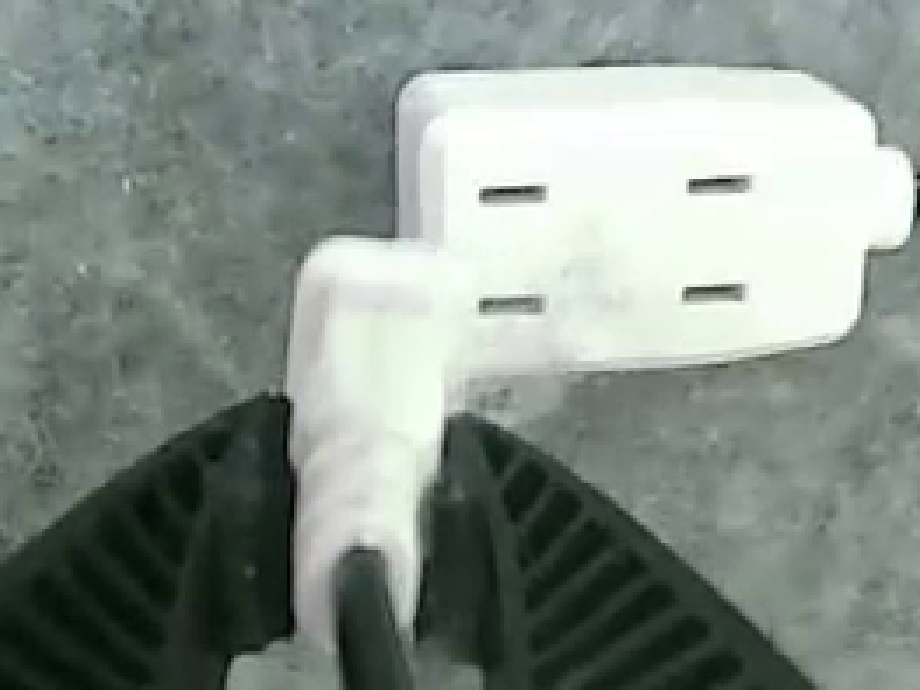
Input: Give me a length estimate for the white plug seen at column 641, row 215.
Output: 0.056 m.
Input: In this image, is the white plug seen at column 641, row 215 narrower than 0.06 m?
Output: Yep.
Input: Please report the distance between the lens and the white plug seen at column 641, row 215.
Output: 0.162 m.
